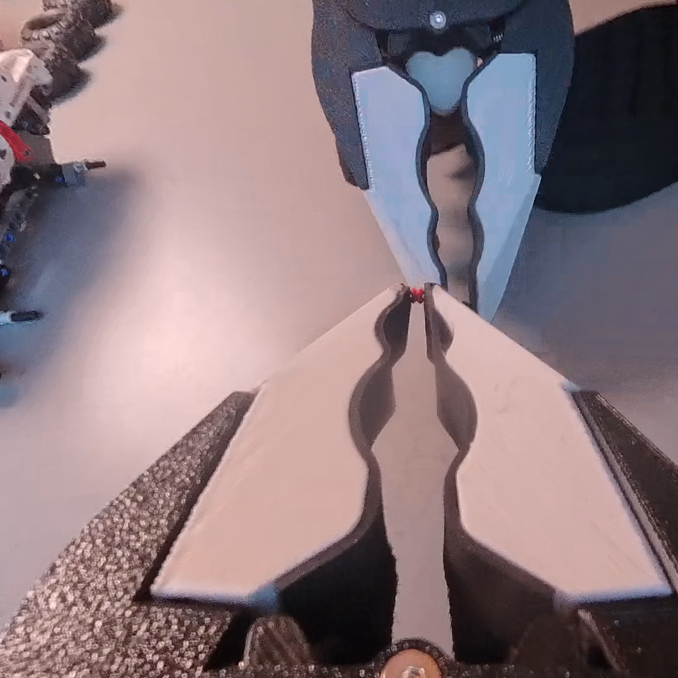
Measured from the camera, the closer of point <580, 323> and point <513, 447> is point <513, 447>.
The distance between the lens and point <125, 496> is 8 cm.
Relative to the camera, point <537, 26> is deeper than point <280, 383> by 7 cm.
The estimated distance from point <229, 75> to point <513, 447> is 42 cm.
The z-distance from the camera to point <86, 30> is 49 cm.
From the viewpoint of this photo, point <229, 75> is 42 cm away.
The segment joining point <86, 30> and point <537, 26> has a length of 44 cm.
